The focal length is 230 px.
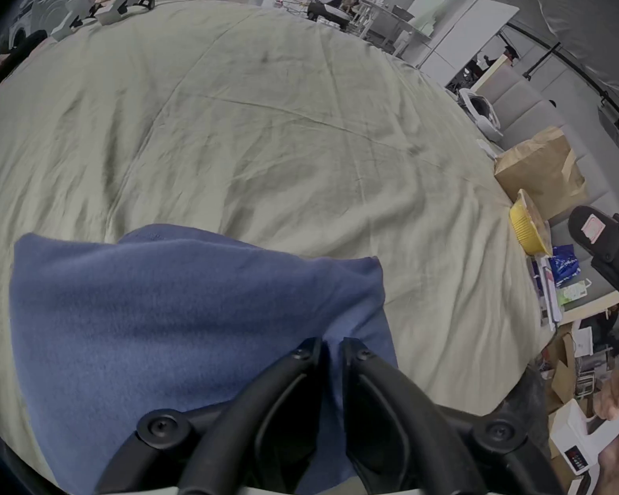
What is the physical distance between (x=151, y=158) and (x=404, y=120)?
39.1 cm

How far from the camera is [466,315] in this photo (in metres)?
0.201

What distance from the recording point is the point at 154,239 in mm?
118

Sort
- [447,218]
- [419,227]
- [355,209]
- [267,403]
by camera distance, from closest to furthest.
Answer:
[267,403] < [355,209] < [419,227] < [447,218]

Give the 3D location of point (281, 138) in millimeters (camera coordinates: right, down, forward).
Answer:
(-29, -107, 205)

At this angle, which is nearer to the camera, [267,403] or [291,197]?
[267,403]

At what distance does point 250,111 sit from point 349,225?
0.523 ft

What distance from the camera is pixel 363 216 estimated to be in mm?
199

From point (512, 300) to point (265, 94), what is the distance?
1.546 feet

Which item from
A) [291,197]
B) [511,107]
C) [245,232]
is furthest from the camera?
[511,107]

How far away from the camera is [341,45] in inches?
17.98

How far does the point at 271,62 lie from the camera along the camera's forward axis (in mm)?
274

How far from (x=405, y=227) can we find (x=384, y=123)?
195 mm

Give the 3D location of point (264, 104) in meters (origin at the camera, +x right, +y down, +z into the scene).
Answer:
(-0.054, -0.161, 0.219)

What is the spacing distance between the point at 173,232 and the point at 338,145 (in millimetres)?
188

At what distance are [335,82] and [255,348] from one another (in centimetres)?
38.9

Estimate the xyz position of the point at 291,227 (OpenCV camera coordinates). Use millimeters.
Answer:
(-14, -15, 168)

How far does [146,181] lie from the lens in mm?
138

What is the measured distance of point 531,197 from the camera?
1.321ft

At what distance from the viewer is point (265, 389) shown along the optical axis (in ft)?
0.220

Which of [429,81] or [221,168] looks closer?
[221,168]

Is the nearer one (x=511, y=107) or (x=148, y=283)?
(x=148, y=283)

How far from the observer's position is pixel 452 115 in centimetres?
54.2
